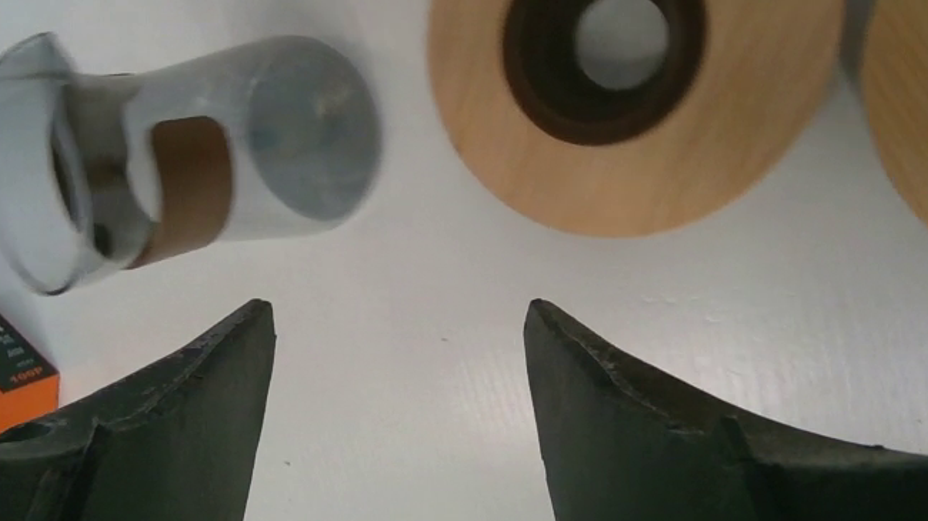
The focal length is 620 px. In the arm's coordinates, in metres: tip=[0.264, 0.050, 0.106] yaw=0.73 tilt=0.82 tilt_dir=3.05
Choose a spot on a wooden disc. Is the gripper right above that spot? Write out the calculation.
Wooden disc: at (608, 162)
Going straight down, the gripper lands at: (534, 230)
Error right in the picture ~ 0.023 m
Error up in the picture ~ 0.027 m
Picture right, in the arm's axes = (cos(yaw), sin(yaw)) = (cos(0.73), sin(0.73)) = (0.745, 0.667)
Picture up, in the arm's axes = (-sin(yaw), cos(yaw)) = (-0.667, 0.745)
Move = error right * picture right + error up * picture up = 0.023 * (0.745, 0.667) + 0.027 * (-0.667, 0.745) = (-0.001, 0.035) m
Goal = tip + move = (0.264, 0.050) + (-0.001, 0.035) = (0.263, 0.085) m
Length of the move = sqrt((-0.001)**2 + 0.035**2) = 0.035 m
Lined up (within 0.02 m)? 0.035 >= 0.02, so no
